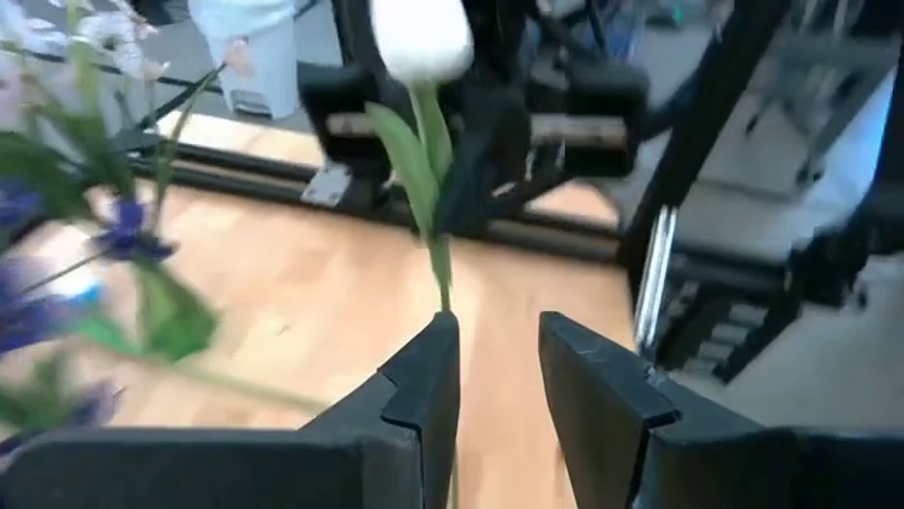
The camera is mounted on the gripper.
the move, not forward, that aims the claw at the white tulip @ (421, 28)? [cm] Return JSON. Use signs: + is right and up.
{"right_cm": -2.4, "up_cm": 7.9}
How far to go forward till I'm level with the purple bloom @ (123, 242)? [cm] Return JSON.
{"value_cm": 24.8}
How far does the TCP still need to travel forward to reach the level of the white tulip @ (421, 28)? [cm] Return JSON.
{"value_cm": 10.3}
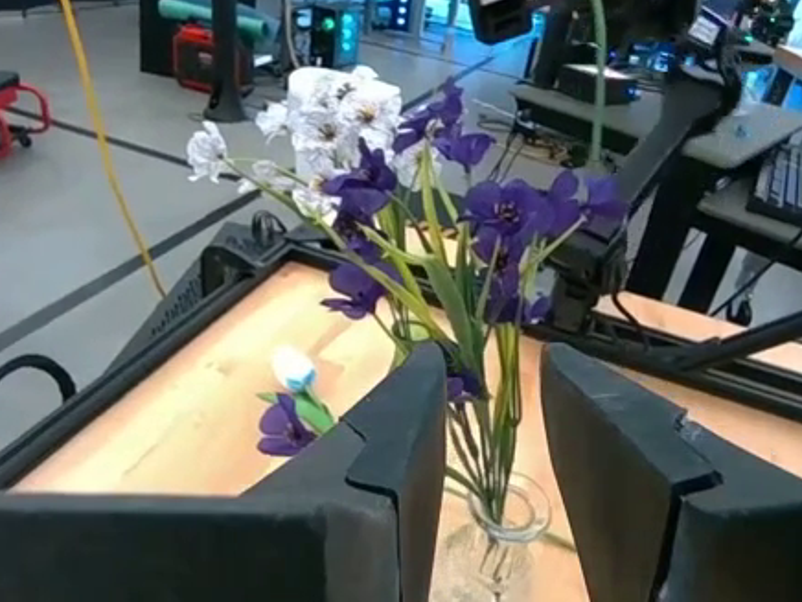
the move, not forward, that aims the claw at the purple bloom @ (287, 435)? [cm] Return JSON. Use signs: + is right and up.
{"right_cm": -7.2, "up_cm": -8.9}
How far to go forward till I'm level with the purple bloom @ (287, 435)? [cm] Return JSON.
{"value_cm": 11.1}
